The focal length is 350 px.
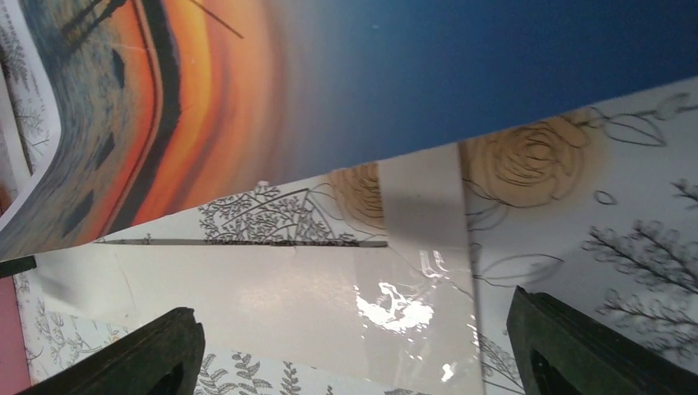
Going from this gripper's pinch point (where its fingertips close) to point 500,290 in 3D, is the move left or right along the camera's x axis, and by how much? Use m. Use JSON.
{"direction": "right", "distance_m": 0.039}

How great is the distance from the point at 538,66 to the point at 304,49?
6.7 centimetres

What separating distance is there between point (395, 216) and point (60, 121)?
0.675 feet

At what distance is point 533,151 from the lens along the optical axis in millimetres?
85

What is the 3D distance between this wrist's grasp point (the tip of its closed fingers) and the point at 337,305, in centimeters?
2.9

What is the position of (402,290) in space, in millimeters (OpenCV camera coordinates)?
(16, 28, 110)

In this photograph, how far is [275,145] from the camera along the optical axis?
124 mm

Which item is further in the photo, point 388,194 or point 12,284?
point 12,284

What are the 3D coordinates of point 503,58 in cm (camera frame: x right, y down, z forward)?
(3.7, -3.4, 8.4)

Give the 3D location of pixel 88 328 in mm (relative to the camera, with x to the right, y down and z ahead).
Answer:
(-174, 85, 231)

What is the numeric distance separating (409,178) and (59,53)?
7.94 inches

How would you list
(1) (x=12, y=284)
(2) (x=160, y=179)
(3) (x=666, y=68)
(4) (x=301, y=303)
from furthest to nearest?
(1) (x=12, y=284) → (2) (x=160, y=179) → (4) (x=301, y=303) → (3) (x=666, y=68)

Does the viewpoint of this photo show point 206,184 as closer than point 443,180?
No

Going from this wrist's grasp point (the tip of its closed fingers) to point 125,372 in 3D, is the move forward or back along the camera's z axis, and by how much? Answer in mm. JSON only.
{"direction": "back", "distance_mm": 31}

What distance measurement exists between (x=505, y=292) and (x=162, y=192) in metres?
0.147

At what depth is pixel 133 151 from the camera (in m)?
0.168

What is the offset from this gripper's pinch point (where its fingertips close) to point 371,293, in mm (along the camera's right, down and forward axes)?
(5, -4, 20)

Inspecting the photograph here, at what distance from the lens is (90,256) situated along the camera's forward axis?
0.684 ft

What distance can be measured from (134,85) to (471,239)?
0.157 m

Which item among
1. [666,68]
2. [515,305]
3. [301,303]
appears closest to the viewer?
[666,68]

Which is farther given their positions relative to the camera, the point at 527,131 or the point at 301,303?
the point at 301,303

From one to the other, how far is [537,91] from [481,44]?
0.018 metres

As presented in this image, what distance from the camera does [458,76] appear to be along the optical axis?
90 millimetres

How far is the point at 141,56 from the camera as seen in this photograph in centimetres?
15.2

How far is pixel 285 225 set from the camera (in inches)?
5.07

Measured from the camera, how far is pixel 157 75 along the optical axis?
14.9cm

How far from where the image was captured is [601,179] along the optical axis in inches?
3.12
